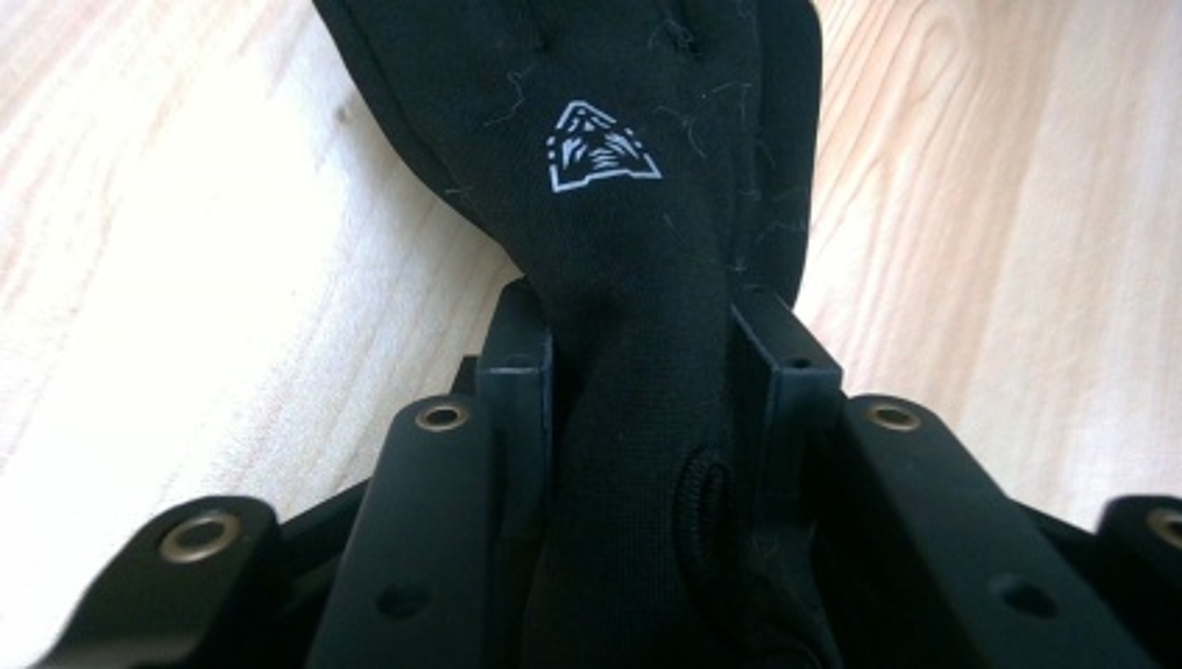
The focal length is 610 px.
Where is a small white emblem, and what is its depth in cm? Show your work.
Location: (597, 149)
Opposite edges: (546, 149), (634, 136)
Size in pixels = √((634 − 546)² + (149 − 136)²) = 89 px
True size ≈ 1.4 cm
Distance from the camera = focal length × true size ÷ size in pixels = 610 × 1.4 ÷ 89 = 9.6 cm
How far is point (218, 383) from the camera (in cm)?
11.0
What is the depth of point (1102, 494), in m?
0.139
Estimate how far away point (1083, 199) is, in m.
0.164
